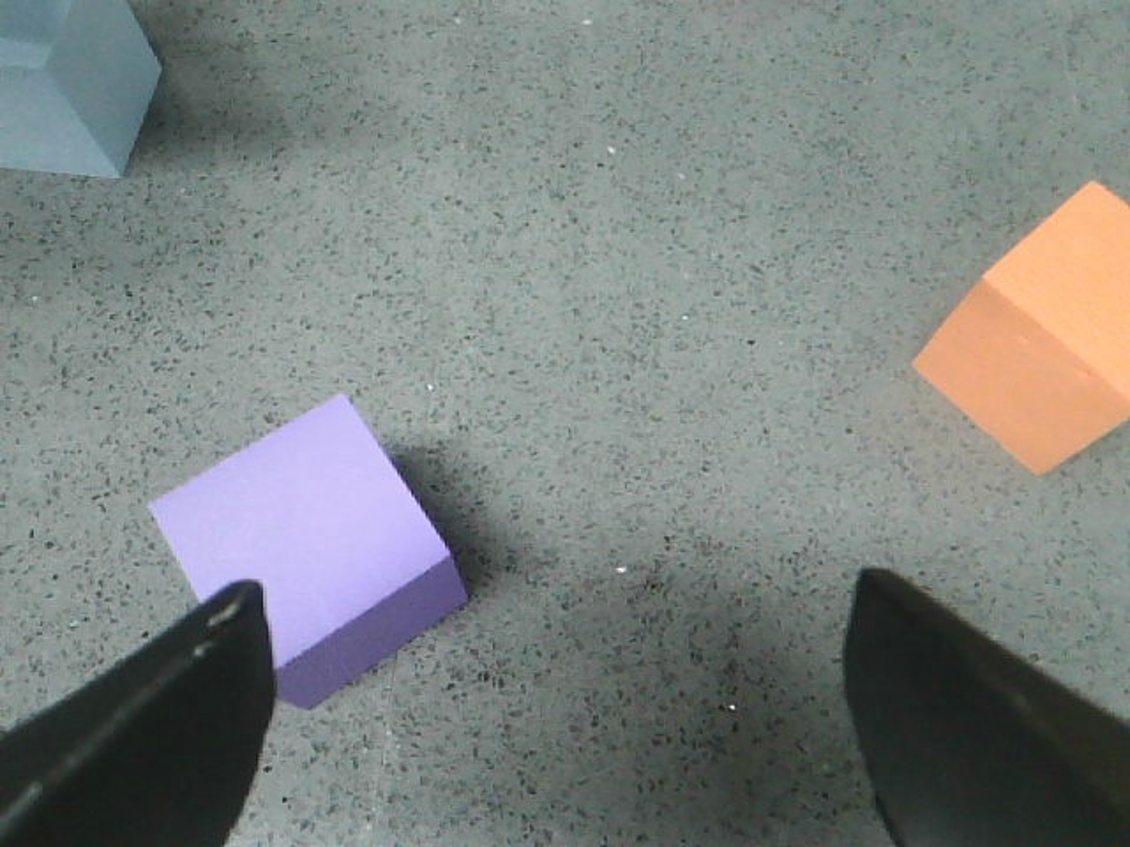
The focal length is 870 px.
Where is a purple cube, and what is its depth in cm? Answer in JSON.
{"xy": [308, 512], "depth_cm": 24.0}
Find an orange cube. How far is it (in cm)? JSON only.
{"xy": [1030, 357], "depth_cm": 27.9}
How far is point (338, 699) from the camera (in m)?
0.275
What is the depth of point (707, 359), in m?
0.328
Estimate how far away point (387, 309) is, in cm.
33.4
